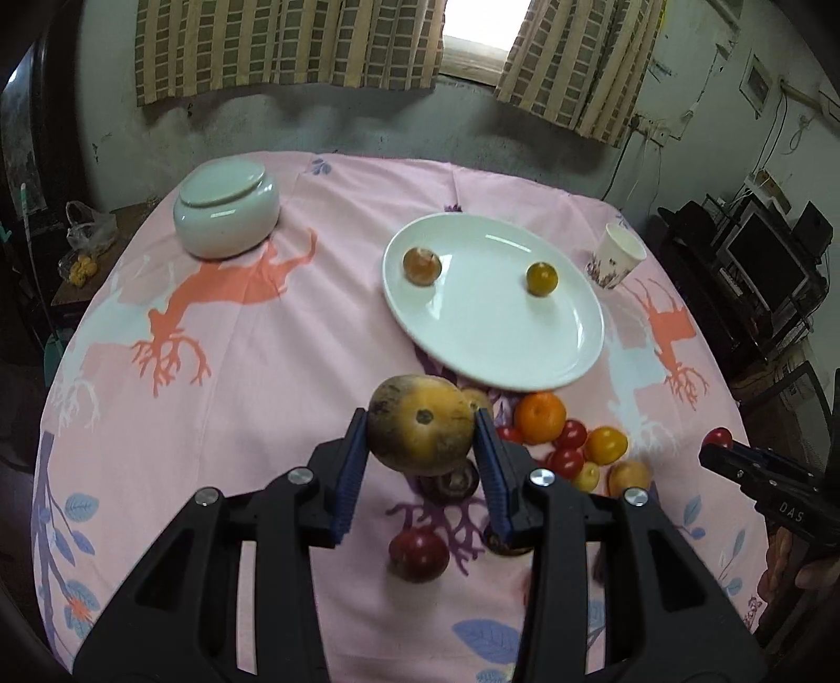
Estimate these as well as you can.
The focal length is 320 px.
The width across the brownish round fruit at pixel column 421, row 423 works out to 3.6 cm.
Of the pair the white oval plate at pixel column 479, row 321 and the brownish round fruit at pixel column 421, row 423, the one farther out is the white oval plate.
In camera coordinates, the white bowl at pixel column 226, row 209 has a depth of 27.8 cm.
